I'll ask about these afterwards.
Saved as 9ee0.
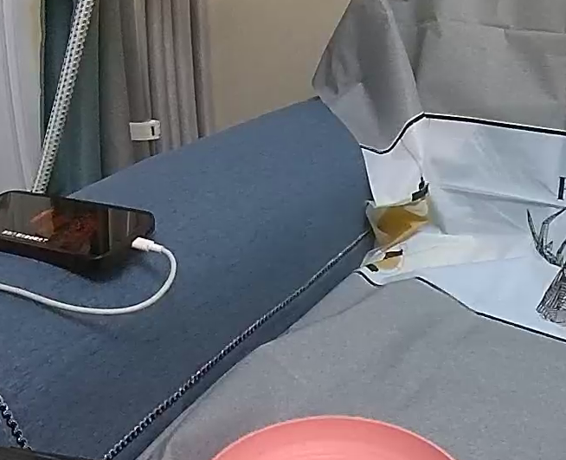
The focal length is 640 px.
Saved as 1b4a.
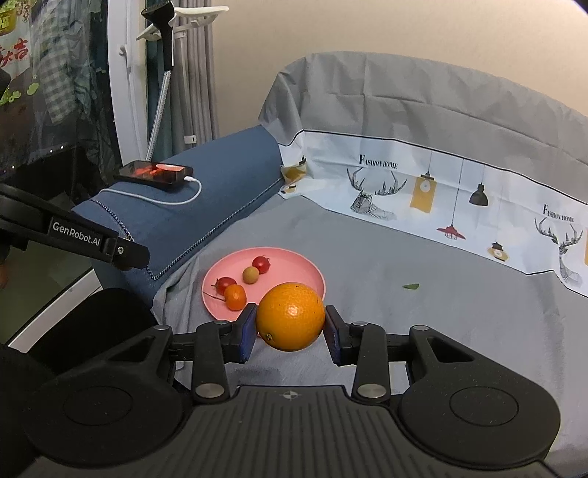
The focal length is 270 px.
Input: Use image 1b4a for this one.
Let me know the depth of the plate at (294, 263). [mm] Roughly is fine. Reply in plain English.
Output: Looking through the camera, the plate at (294, 263) is about 499 mm away.
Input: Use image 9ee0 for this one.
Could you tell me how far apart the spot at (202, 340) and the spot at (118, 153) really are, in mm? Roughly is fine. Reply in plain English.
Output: Between the spot at (202, 340) and the spot at (118, 153), the distance is 583 mm.
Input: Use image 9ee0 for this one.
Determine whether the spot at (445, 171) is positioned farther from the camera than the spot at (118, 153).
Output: Nope
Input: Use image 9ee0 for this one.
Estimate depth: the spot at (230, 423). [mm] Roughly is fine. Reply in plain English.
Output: The range from the camera to the spot at (230, 423) is 477 mm.
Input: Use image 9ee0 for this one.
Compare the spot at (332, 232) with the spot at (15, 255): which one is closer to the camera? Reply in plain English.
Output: Checking the spot at (332, 232) against the spot at (15, 255), the one with less depth is the spot at (15, 255).
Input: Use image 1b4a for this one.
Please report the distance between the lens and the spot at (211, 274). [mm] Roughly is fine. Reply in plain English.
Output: The camera is separated from the spot at (211, 274) by 453 mm.
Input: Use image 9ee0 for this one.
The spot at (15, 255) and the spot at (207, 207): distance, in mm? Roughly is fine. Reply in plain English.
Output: The 3D distance between the spot at (15, 255) and the spot at (207, 207) comes to 175 mm.
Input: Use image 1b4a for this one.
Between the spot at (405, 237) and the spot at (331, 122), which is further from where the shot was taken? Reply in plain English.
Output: Comparing how far the spot at (331, 122) and the spot at (405, 237) are from the camera, the farther is the spot at (331, 122).
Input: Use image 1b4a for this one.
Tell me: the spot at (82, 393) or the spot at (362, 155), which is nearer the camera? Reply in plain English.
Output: Of the spot at (82, 393) and the spot at (362, 155), nearest the camera position is the spot at (82, 393).
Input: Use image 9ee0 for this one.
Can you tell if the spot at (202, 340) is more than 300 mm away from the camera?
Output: Yep
